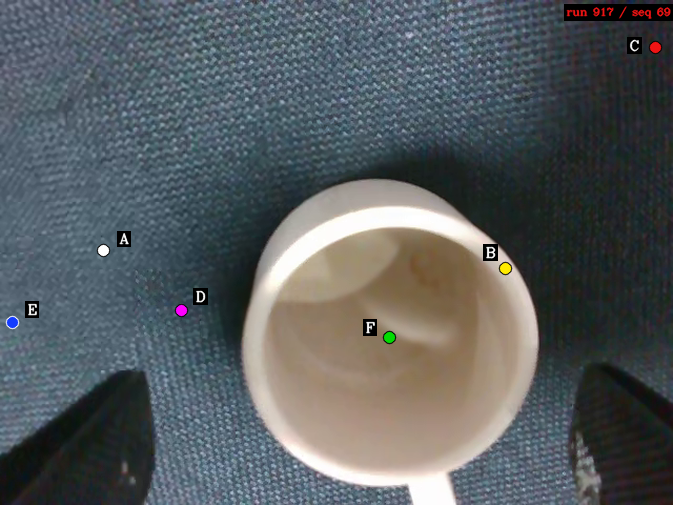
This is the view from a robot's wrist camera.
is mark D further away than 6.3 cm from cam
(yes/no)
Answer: Yes
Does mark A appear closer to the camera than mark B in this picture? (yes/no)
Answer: No
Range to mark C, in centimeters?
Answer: About 14.5 cm
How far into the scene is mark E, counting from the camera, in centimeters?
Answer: About 15.3 cm
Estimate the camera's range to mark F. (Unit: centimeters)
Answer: About 15.8 cm
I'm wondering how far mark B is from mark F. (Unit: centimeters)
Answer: About 4.9 cm
